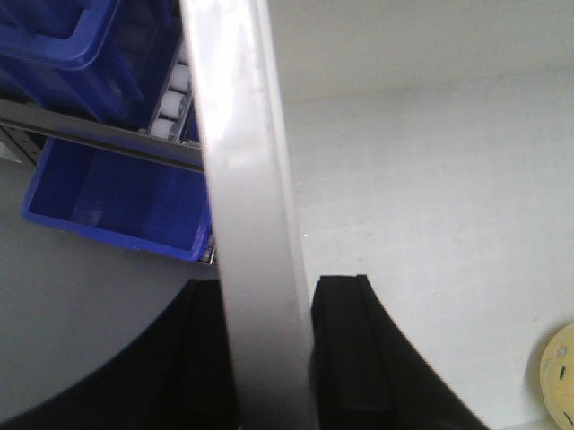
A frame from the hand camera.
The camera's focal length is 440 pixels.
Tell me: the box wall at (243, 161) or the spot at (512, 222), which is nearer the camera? box wall at (243, 161)
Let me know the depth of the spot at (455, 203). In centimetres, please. 31.0
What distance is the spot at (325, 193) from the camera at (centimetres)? 29.9
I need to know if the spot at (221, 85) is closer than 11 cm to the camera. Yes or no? Yes
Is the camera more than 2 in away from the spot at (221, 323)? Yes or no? Yes
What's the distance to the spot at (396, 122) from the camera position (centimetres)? 30.5
